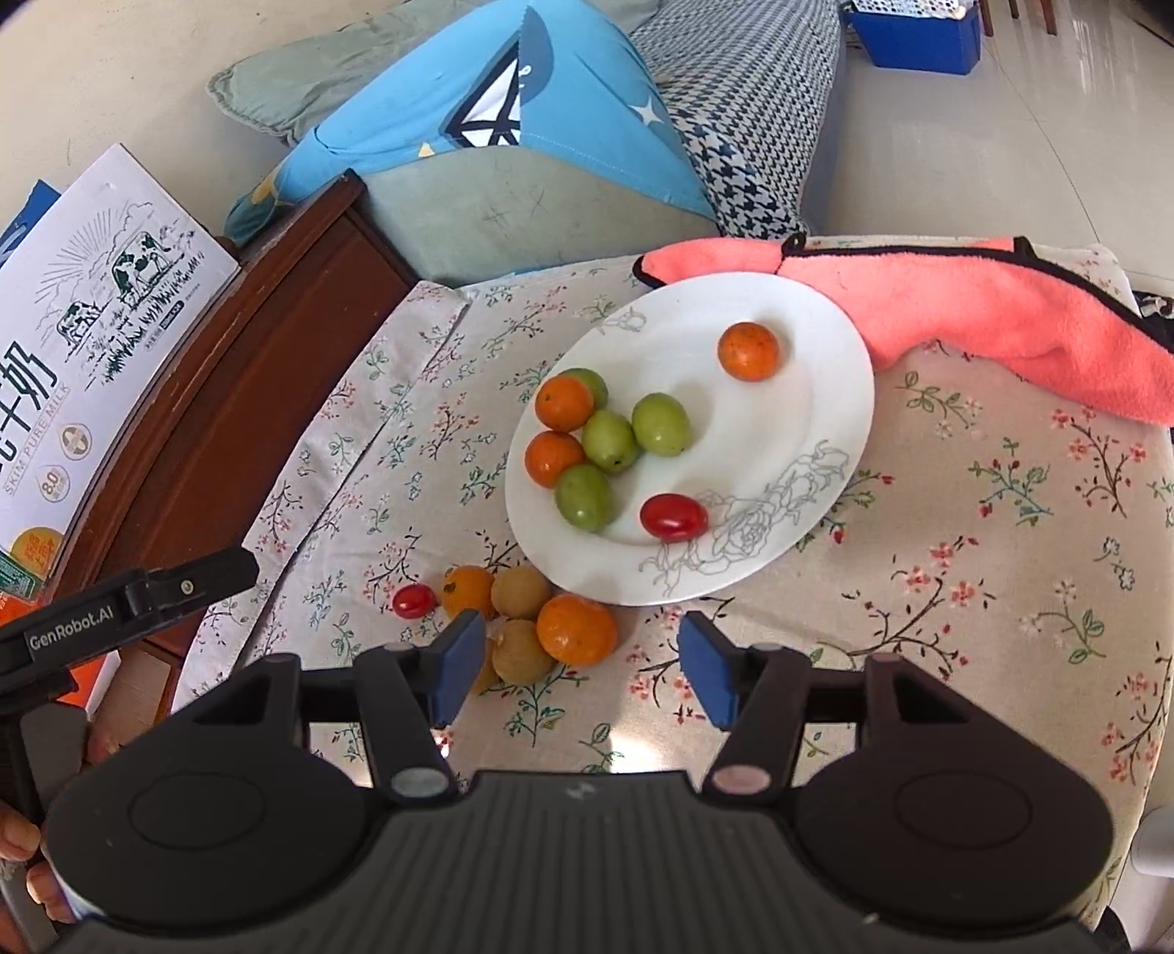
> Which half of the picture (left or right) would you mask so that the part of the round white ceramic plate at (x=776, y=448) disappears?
right
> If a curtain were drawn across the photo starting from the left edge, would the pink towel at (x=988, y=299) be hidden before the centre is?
no
